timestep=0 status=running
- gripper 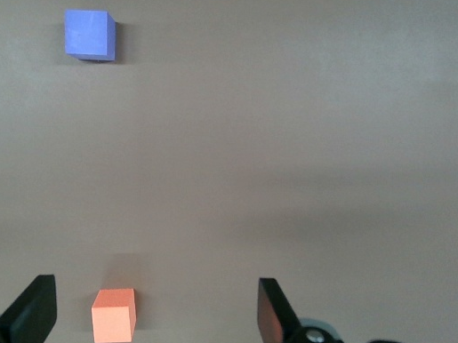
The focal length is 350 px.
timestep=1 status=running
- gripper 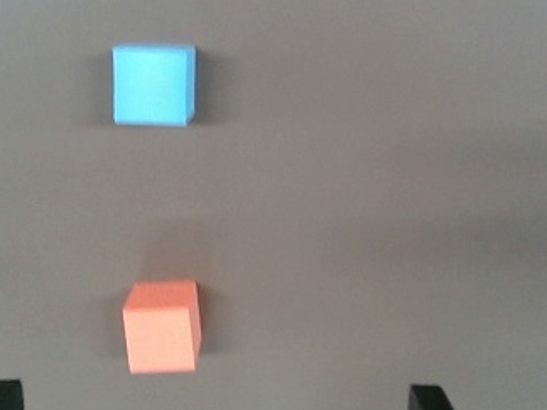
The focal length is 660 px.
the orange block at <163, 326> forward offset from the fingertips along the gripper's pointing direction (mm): 414
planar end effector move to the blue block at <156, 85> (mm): 75 left, then 78 up
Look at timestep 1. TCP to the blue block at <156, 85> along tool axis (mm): 381
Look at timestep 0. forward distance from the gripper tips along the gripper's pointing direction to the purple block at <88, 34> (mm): 343
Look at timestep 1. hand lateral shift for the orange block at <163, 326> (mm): 78 left
